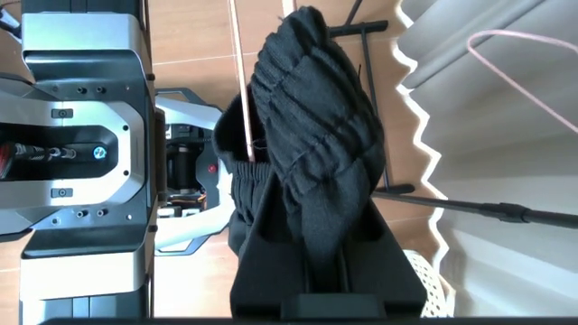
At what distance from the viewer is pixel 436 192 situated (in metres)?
1.27

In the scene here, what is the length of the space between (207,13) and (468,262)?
1.47 metres

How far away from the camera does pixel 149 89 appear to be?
42.2 centimetres

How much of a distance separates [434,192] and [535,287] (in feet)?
1.77

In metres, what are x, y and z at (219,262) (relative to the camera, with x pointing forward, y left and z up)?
(1.282, 0.303, -0.430)

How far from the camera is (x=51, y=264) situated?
35.4 cm

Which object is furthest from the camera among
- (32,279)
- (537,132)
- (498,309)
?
(498,309)

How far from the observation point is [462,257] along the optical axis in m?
1.12

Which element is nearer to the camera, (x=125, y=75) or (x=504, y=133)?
(x=125, y=75)

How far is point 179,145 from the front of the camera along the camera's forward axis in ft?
3.39

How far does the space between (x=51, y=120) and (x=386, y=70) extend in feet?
4.11

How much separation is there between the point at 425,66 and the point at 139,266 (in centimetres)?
123.2

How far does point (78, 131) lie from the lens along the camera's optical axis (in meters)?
0.39

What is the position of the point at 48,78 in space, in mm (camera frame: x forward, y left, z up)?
(393, 331, 118)

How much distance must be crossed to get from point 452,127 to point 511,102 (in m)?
0.29

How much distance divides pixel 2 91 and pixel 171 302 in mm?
1160

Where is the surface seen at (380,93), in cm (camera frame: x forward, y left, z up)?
(130.2, -41.3, 32.0)

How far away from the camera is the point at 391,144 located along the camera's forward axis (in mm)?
1299

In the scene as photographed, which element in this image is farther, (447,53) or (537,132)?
(447,53)

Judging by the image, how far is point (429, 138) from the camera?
1.27 m

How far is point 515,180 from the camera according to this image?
835 mm

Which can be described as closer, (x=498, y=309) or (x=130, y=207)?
(x=130, y=207)

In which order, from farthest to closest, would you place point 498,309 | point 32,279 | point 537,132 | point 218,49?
point 218,49, point 498,309, point 537,132, point 32,279
